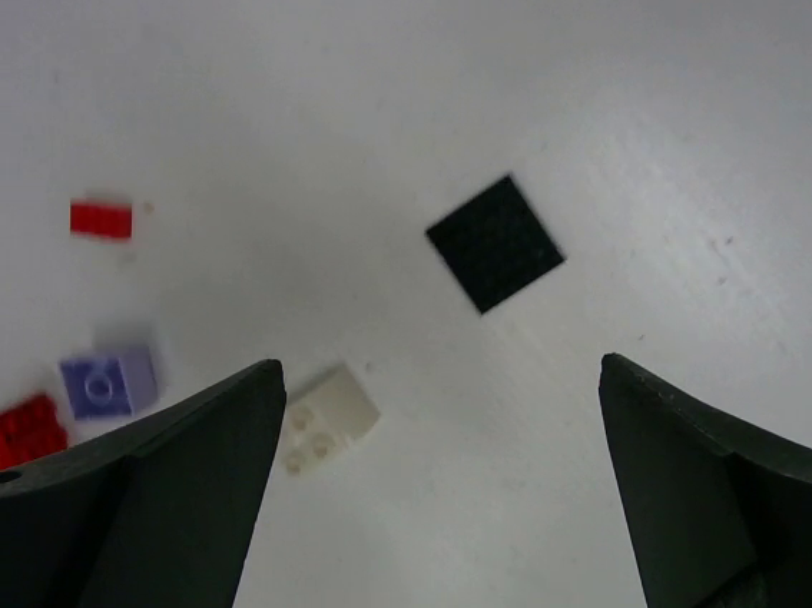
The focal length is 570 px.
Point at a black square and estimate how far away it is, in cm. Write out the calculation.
Position in the image: (494, 245)
Endpoints: (467, 203), (522, 288)
Size in the image = √((522 - 467)² + (288 - 203)²) = 101 px
Real size ≈ 4.7 cm
Depth = focal length · real size / size in the image = 570 · 4.7 / 101 = 26.5 cm
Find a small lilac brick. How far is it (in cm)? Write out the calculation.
Position in the image: (109, 381)
Endpoints: (103, 351), (116, 415)
Size in the image = √((116 - 103)² + (415 - 351)²) = 65 px
Real size ≈ 3.1 cm
Depth = focal length · real size / size in the image = 570 · 3.1 / 65 = 27.2 cm
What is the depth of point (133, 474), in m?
0.080
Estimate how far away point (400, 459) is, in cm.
28.4
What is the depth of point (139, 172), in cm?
26.4
